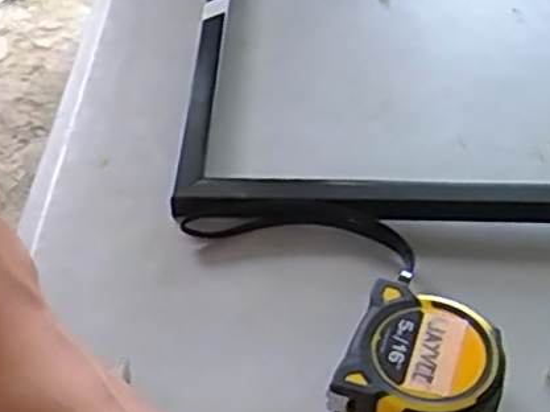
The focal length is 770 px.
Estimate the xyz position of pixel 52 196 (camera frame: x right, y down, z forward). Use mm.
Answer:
(-137, -6, 466)

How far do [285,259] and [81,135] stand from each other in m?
0.176

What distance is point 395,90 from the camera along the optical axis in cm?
54.1

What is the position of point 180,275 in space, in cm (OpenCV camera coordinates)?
(-5.3, 3.8, 42.6)

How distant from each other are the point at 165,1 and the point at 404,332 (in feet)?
1.179

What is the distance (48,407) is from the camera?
25.8 centimetres

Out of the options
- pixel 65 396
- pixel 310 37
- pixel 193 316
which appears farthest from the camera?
pixel 310 37

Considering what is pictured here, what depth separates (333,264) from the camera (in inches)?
16.79

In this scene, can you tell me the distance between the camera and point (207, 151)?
0.476 meters

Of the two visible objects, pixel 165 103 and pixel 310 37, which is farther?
pixel 310 37

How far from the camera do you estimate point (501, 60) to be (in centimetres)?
56.2

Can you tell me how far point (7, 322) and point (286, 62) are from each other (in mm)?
337

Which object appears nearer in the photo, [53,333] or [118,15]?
[53,333]

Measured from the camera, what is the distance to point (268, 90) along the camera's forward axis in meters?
0.530

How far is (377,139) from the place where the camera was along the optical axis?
1.622 ft

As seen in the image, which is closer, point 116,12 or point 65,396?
point 65,396

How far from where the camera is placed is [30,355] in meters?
0.268

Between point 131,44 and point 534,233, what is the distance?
31.2 cm

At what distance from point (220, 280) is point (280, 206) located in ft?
0.188

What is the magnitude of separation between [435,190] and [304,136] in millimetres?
89

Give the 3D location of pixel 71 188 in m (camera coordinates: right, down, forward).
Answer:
(-0.127, -0.011, 0.474)

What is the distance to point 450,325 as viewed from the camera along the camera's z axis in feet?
1.161

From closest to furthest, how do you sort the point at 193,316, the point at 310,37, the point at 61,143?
the point at 193,316 < the point at 61,143 < the point at 310,37
